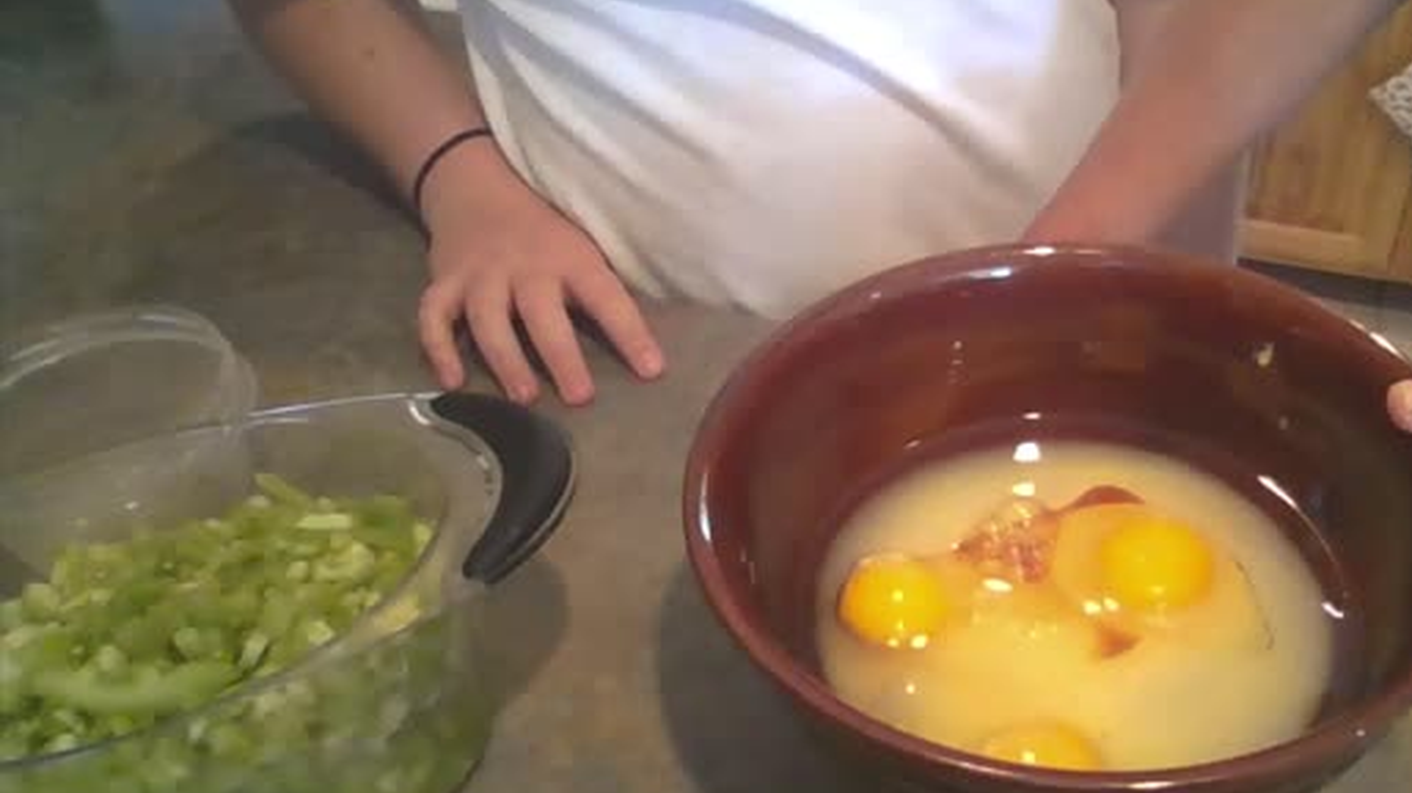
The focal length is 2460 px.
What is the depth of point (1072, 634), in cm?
85.0
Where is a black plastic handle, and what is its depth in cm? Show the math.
Location: (521, 477)
Edges: (505, 400), (524, 560)
Span in the image = sqrt((524 - 505)^2 + (560 - 400)^2) = 161 px
Real span ≈ 5.7 cm
Depth = focal length * real span / span in the image = 2460 * 5.7 / 161 = 87.1 cm
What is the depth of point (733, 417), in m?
0.845
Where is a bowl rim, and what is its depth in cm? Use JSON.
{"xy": [1025, 777], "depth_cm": 73.9}
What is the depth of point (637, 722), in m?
0.900
